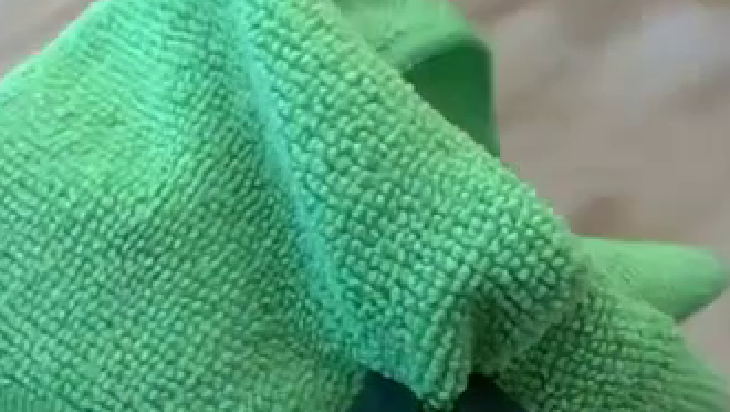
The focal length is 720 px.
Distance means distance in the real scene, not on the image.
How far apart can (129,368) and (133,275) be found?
1.5 cm

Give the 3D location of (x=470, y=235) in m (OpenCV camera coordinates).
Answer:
(0.014, 0.004, 0.096)

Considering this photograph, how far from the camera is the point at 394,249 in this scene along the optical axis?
0.321ft

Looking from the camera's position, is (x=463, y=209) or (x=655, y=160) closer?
(x=463, y=209)

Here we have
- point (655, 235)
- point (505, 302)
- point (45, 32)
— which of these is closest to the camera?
point (505, 302)

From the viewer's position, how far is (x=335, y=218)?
100 mm

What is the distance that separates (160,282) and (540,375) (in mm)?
60

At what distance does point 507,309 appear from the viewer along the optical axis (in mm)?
95

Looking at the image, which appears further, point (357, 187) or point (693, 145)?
point (693, 145)

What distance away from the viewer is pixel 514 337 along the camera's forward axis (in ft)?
0.319

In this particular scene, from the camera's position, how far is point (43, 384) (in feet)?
0.359

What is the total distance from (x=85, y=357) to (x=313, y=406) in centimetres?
3.7

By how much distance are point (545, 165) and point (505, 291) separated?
283 millimetres

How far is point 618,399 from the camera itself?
10.5cm

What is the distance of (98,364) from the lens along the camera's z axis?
110 mm

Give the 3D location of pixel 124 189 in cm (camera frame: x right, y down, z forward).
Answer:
(-3.9, -0.2, 11.6)

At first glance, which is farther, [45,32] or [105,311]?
[45,32]

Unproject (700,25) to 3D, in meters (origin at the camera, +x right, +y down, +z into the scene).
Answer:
(0.188, -0.100, 0.413)

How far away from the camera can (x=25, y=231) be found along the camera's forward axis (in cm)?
11.5

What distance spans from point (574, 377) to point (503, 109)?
27.7 centimetres

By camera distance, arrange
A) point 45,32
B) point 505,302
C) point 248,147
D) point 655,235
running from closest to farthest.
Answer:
point 505,302 < point 248,147 < point 45,32 < point 655,235

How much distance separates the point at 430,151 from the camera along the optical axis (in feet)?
0.333
